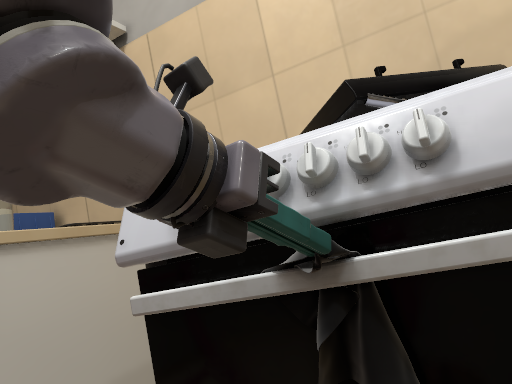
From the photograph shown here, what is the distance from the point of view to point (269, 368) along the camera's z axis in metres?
0.48

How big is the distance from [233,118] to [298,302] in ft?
2.83

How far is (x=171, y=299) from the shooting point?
19.11 inches

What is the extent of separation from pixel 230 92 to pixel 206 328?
2.783 feet

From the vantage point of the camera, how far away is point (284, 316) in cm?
47.5

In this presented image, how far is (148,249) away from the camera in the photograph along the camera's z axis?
521 mm

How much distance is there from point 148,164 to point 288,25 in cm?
103.5

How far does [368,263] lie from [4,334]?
2.838 feet

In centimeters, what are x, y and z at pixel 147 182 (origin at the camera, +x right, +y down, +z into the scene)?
(-5.8, -0.5, 22.8)

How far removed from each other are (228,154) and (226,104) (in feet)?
3.29

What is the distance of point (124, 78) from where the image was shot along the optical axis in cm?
20.3

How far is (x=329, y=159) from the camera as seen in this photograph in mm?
424

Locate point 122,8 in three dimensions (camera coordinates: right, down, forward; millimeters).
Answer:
(-453, -623, 1456)

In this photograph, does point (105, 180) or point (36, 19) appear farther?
point (105, 180)

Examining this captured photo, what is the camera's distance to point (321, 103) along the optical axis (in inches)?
43.44

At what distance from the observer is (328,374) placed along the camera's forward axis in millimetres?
421

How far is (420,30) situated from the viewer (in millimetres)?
990

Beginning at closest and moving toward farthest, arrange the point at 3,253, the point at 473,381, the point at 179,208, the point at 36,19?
the point at 36,19 → the point at 179,208 → the point at 473,381 → the point at 3,253

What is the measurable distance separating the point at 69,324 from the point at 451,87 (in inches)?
39.28

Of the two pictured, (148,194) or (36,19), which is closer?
(36,19)

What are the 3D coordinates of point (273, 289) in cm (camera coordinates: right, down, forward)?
(1.7, 9.7, 42.9)

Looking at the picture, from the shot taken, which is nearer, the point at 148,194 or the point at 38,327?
the point at 148,194

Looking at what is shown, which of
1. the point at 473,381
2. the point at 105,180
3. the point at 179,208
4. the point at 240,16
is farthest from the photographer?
the point at 240,16
